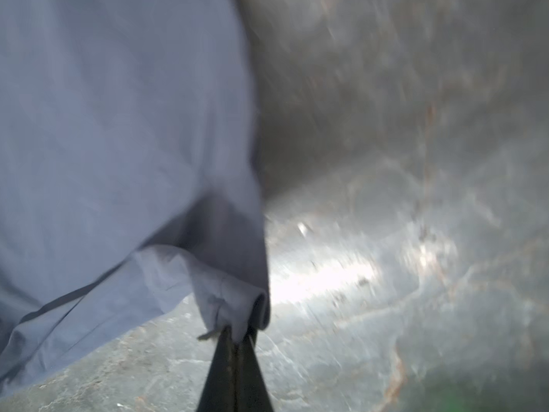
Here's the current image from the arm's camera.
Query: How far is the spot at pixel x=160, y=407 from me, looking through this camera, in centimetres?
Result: 25.6 centimetres.
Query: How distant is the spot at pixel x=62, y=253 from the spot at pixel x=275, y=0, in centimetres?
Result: 28.0 centimetres.
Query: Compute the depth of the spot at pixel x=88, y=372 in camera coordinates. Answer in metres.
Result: 0.277 metres.
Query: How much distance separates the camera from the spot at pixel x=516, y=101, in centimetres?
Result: 14.4 centimetres.
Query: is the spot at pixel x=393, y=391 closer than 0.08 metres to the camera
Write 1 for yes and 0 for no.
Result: 0
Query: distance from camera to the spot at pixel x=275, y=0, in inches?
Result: 6.1 inches.
